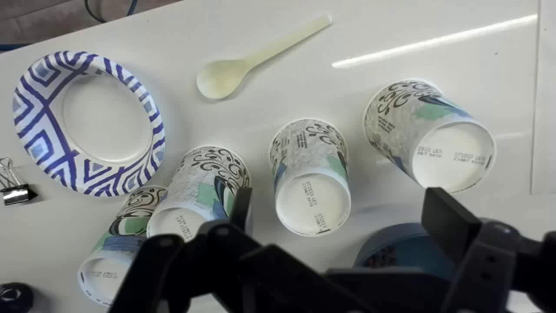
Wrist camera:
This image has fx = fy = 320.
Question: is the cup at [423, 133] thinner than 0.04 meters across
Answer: No.

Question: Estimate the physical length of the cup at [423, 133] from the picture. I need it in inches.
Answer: I'd put the cup at [423, 133] at 5.0 inches.

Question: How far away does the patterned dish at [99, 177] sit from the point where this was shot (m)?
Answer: 0.358 meters or so.

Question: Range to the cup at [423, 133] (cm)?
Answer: Roughly 23.0 centimeters from the viewpoint.

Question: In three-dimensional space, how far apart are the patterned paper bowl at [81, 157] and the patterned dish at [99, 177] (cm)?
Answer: It's about 3.4 centimeters.

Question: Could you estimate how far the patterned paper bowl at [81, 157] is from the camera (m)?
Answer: Maybe 0.365 meters.

